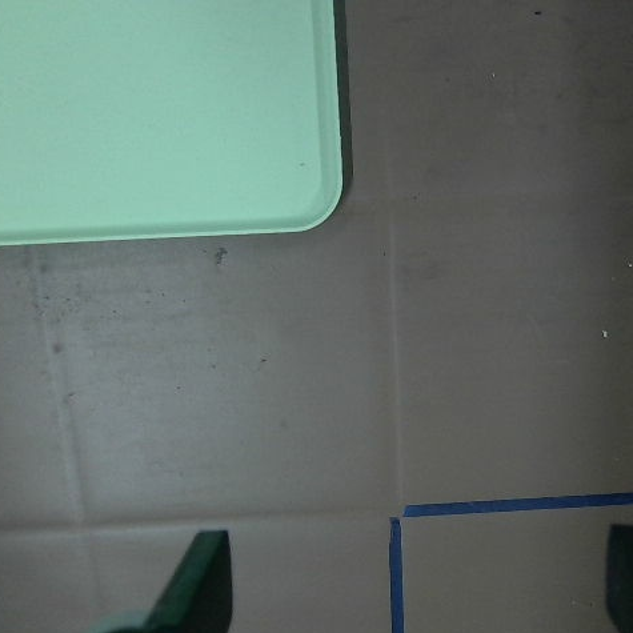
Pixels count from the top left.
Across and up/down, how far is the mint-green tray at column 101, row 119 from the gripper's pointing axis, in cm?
left: 19.1; up: 16.5
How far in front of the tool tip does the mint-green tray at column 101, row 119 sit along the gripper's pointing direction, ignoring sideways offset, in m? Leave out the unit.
0.265
